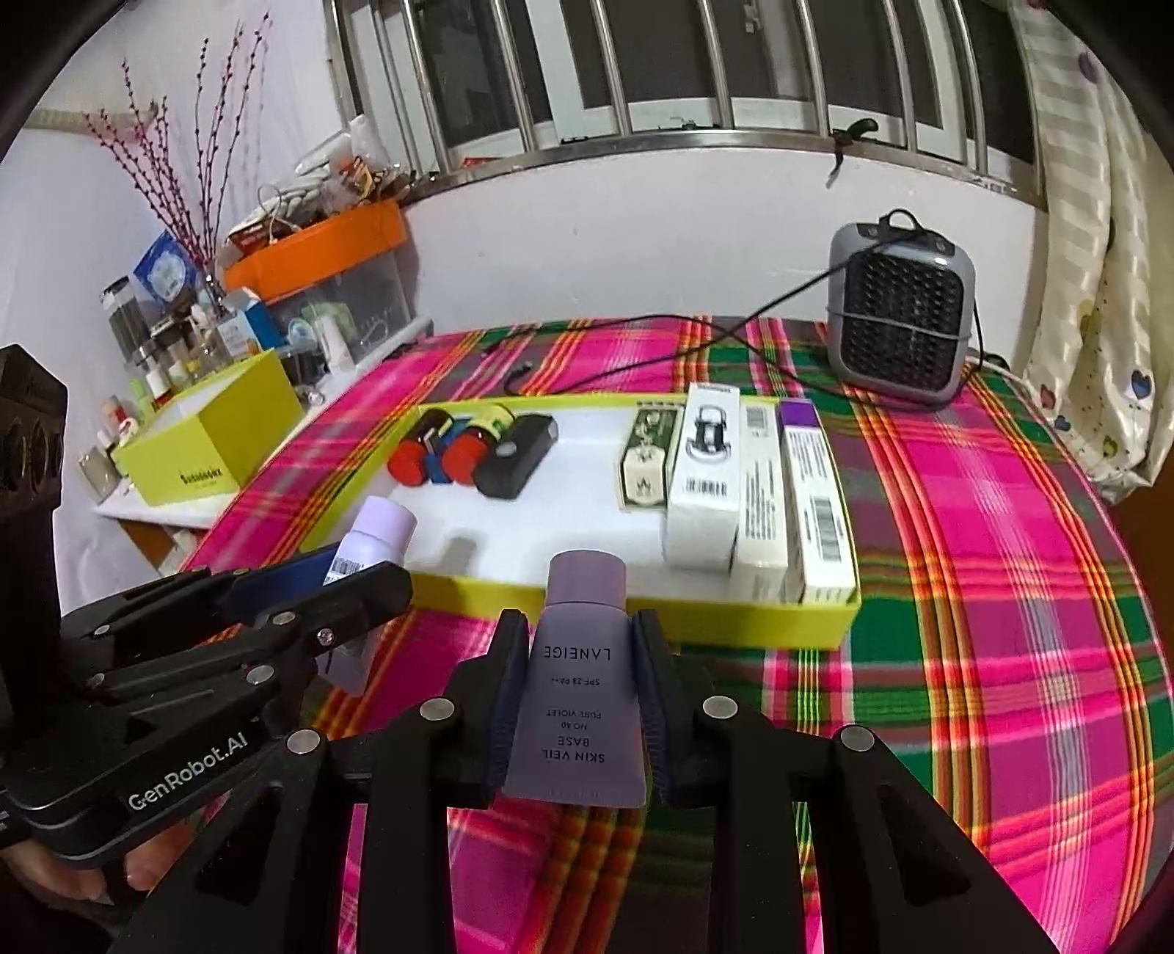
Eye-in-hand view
Input: With the camera as the reference point, is the yellow-green box at (x=205, y=445) farther or closer than the white box at (x=706, y=472)?
Output: farther
Input: Toward the white box at (x=706, y=472), how far does the grey heater at (x=902, y=303) need to go in each camera direction: left/right, up/down, forward/back? [cm]
Output: 17.6 left, then 13.1 down, then 4.9 back
Input: In the wrist camera image, does the white box at (x=706, y=472) need to be moved right or left to be at the yellow-green box at (x=205, y=445)?
Output: left
Input: With the gripper fingers opening to 5 centimeters, is the white box at (x=706, y=472) too wide to fit between them?
Output: no
